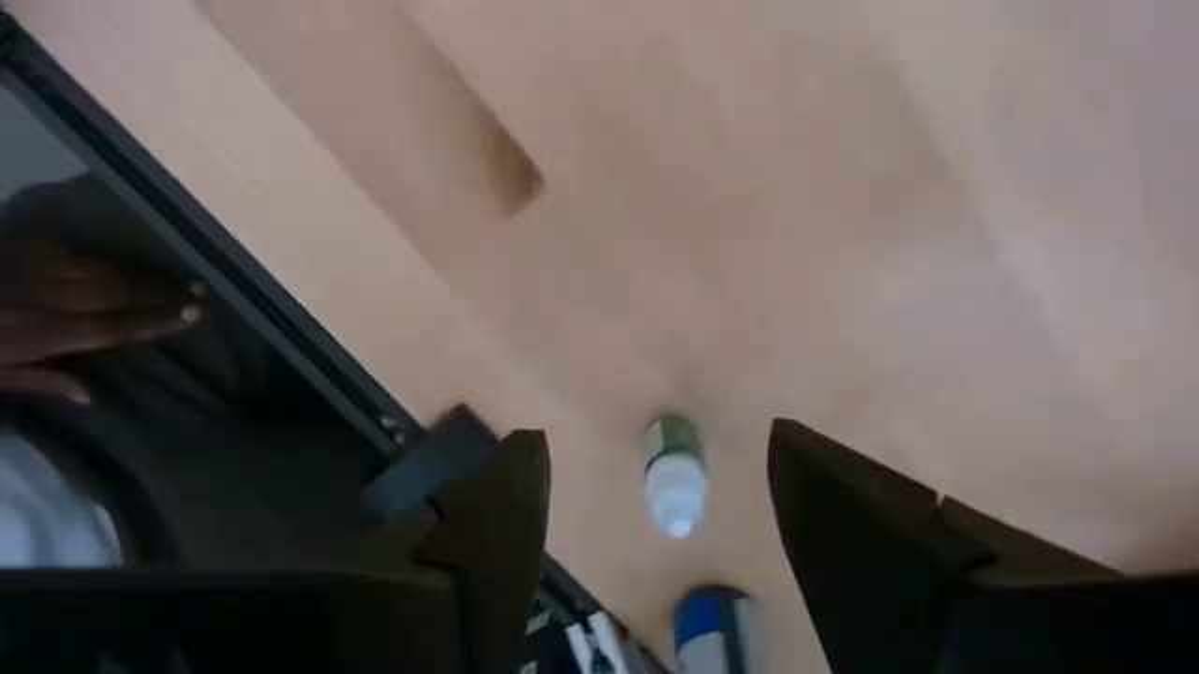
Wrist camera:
Along the viewing direction, how far away is the green-capped bottle?
(A) 17.7 cm
(B) 71.0 cm
(C) 142.4 cm
(D) 35.4 cm
Answer: (A) 17.7 cm
From where this photo was taken, how far away is the black frame rail?
(A) 19.8 cm
(B) 10.7 cm
Answer: (A) 19.8 cm
Let's figure out how wide the green-capped bottle is. Measure in cm.
Answer: 1.8 cm
